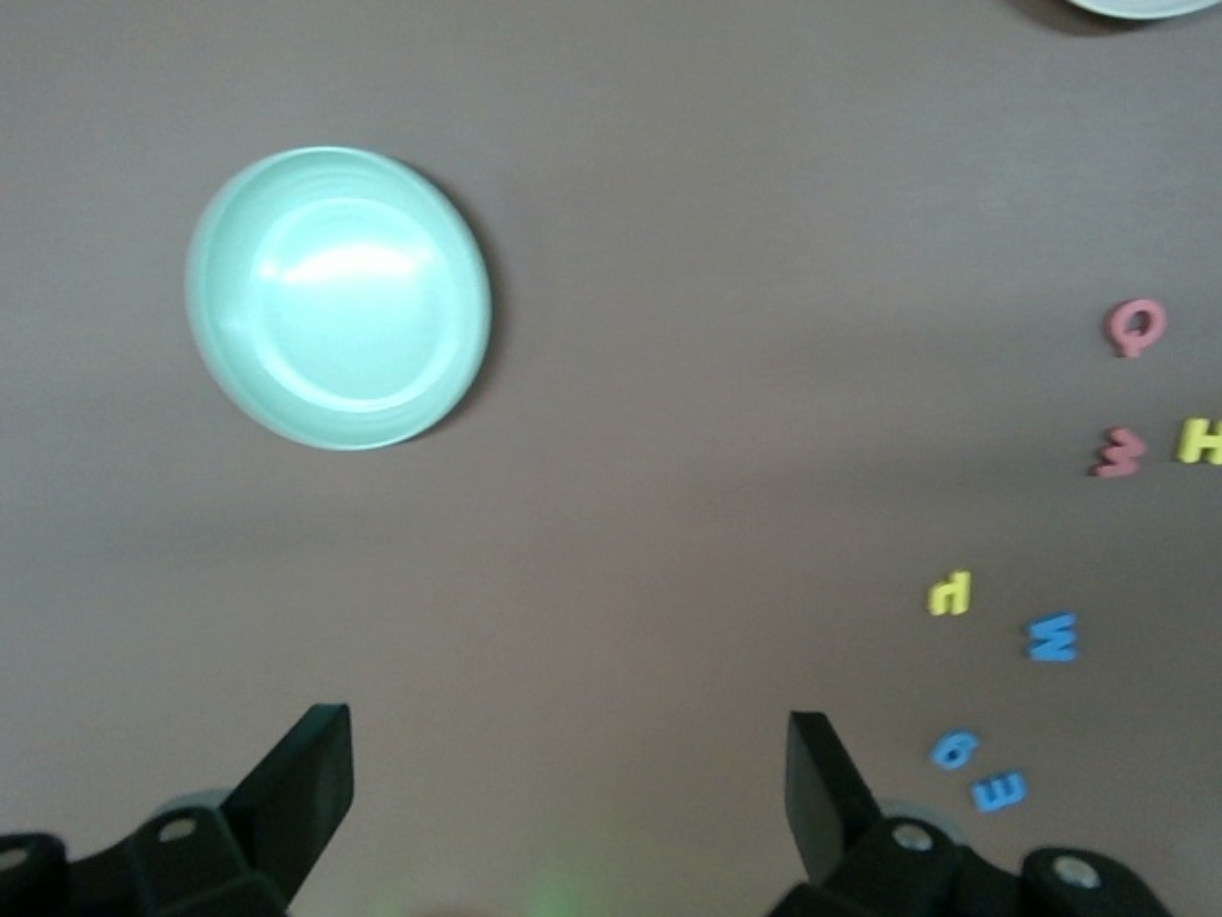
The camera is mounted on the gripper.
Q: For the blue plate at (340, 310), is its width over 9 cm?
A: yes
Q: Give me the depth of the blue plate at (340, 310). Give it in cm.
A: around 51.4 cm
